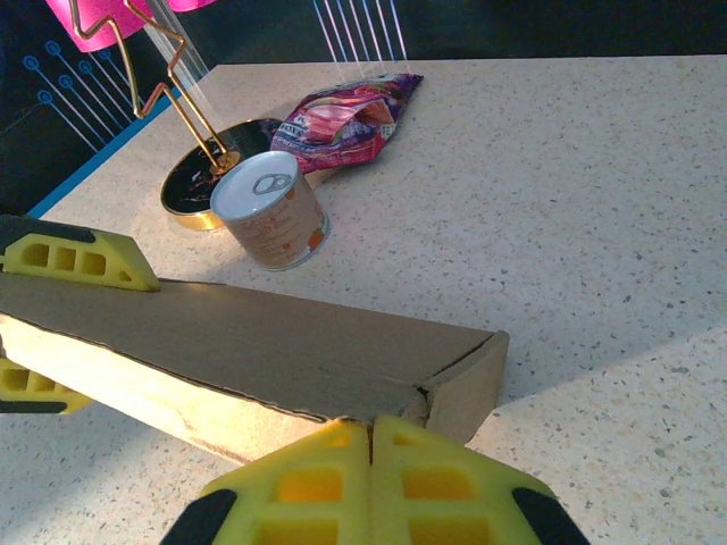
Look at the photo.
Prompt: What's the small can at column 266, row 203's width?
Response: about 6.8 cm

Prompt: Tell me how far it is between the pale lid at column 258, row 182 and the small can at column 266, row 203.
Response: about 3.3 cm

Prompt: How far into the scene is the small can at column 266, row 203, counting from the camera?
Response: about 31.8 cm

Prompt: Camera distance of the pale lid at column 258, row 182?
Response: about 34.2 cm

